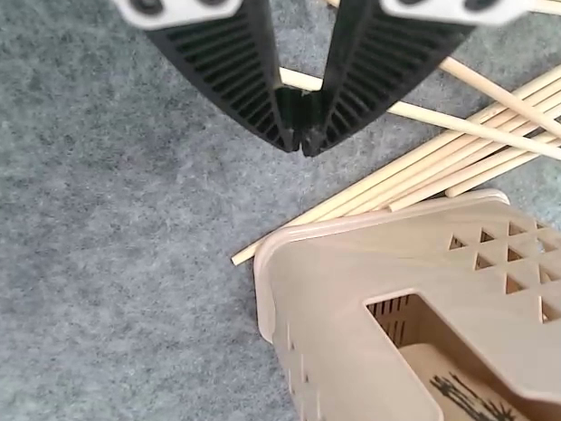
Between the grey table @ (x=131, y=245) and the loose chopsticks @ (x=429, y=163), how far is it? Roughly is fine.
146mm
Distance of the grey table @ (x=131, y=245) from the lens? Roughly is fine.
178mm
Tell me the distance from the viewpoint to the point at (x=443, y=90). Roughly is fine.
193mm
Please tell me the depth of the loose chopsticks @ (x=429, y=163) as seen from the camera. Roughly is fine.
203mm
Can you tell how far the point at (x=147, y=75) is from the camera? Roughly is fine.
152mm
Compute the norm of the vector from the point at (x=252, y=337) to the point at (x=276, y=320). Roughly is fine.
34mm
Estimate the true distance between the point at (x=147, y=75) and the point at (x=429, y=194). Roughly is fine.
144mm
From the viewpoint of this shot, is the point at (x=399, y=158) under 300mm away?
yes
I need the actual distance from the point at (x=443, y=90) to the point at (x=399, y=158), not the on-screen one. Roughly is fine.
37mm
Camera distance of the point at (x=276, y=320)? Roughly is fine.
192mm
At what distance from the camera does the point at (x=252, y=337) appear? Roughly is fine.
218mm
